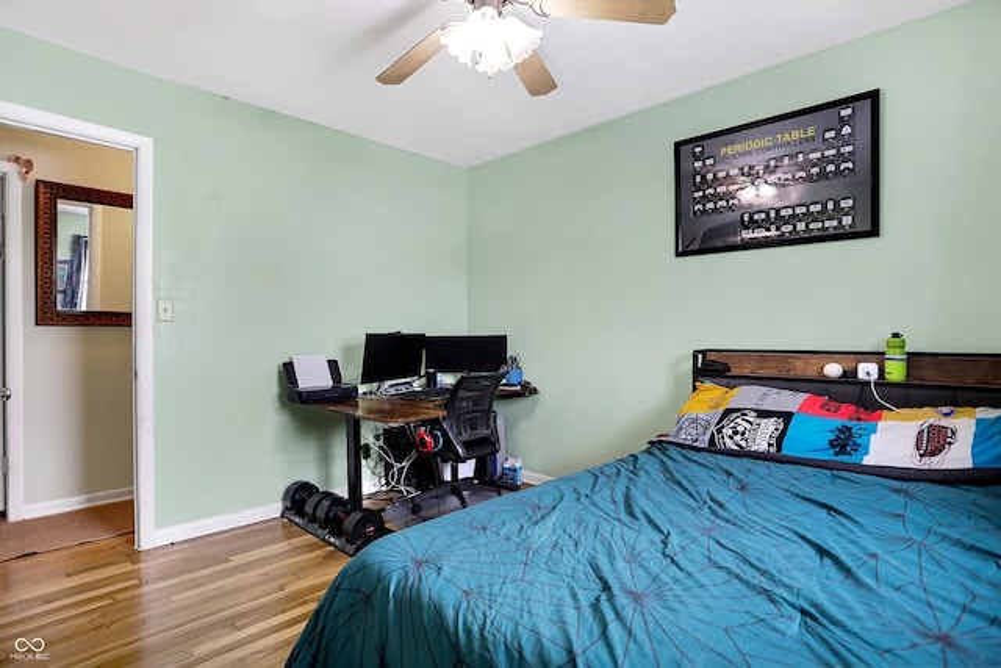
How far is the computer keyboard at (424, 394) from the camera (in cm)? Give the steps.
Edges: (390, 395), (449, 393)
True size ≈ 38.8 cm
Size in pixels = √((449 - 390)² + (395 - 393)²) = 59 px
Focal length ≈ 520 px
Distance = focal length · true size / size in pixels = 520 · 38.8 / 59 = 342.0 cm
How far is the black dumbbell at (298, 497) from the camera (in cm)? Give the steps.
Edges: (308, 481), (288, 510)
True size ≈ 22.1 cm
Size in pixels = √((308 - 288)² + (510 - 481)²) = 35 px
Distance = focal length · true size / size in pixels = 520 · 22.1 / 35 = 328.3 cm
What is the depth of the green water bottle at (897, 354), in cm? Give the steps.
Edges: (895, 331), (895, 382)
True size ≈ 21.6 cm
Size in pixels = 382 - 331 = 51 px
Distance = focal length · true size / size in pixels = 520 · 21.6 / 51 = 220.2 cm
